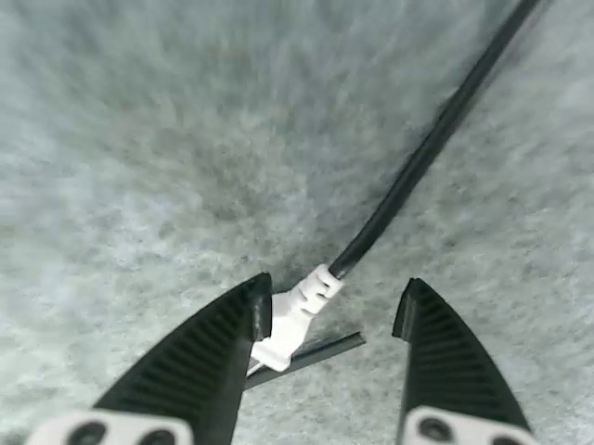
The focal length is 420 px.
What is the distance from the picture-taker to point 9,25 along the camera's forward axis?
9.7cm

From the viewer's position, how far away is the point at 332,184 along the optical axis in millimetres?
120

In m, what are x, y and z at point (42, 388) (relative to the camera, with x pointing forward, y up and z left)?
(0.160, -0.064, 0.101)

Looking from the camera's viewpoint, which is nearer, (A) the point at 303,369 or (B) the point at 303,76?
(B) the point at 303,76

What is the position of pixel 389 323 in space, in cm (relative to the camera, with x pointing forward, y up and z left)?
(14.8, -3.6, -2.9)

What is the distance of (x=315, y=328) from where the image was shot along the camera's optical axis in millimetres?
149

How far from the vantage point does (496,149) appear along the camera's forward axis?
0.116m

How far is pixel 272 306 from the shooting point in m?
0.130

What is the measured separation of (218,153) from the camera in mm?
114

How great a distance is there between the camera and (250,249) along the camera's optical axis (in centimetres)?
13.0

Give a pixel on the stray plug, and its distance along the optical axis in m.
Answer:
[292,319], 0.130 m

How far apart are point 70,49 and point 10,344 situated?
0.108m

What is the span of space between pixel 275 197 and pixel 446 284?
0.065 meters

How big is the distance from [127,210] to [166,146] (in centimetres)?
2.4

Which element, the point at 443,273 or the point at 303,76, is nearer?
the point at 303,76

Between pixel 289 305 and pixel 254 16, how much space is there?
0.268 ft

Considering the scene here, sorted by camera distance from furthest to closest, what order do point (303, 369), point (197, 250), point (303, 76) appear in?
point (303, 369)
point (197, 250)
point (303, 76)

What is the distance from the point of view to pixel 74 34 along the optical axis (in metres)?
0.099
